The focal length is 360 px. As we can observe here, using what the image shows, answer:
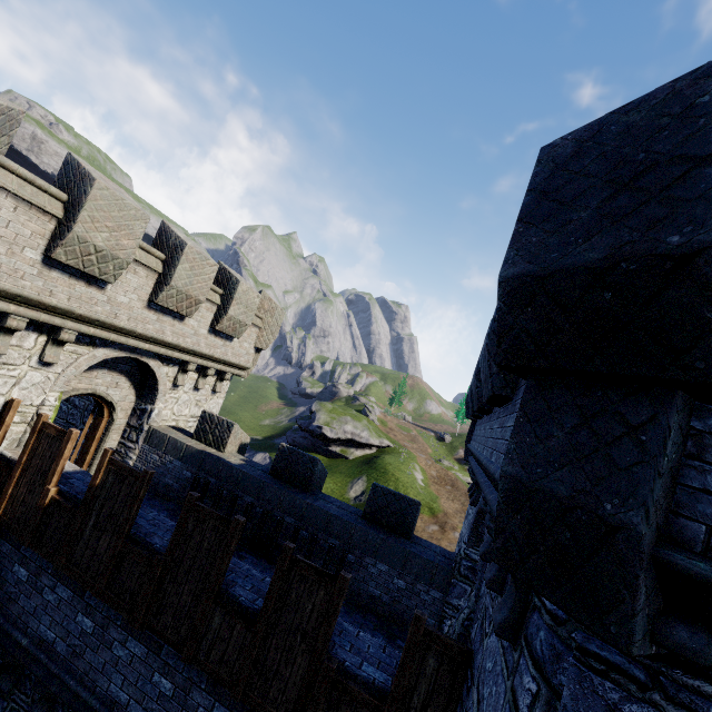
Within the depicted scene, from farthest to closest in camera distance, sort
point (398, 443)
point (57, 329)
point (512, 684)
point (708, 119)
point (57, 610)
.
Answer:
point (398, 443) > point (57, 329) > point (57, 610) > point (512, 684) > point (708, 119)

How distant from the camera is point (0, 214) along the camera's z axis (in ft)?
20.8

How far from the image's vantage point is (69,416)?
14.2 metres

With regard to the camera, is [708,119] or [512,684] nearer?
[708,119]

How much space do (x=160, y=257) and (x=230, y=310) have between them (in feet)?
9.12

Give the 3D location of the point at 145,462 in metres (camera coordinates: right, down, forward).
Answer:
(-6.48, 3.26, 10.94)

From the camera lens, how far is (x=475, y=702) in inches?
147

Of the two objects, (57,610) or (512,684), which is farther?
(57,610)

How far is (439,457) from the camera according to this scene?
6084cm

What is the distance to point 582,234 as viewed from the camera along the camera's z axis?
88.3 inches

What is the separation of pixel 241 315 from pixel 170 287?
311 centimetres

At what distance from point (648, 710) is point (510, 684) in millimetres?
1119

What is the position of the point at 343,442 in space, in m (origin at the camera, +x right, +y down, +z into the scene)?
(-1.90, 12.80, 52.84)

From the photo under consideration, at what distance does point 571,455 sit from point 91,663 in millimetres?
8447

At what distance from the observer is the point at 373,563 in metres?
8.62

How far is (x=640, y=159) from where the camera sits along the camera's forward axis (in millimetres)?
2092

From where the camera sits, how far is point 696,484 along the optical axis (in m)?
1.85

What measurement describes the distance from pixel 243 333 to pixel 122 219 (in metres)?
5.70

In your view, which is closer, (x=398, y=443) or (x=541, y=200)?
(x=541, y=200)

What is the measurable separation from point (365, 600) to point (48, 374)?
29.9 feet

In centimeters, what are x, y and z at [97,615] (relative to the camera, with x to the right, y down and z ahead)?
(-455, 457, 626)

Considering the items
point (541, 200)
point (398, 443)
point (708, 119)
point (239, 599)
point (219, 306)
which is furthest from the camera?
point (398, 443)

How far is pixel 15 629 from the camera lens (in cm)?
661
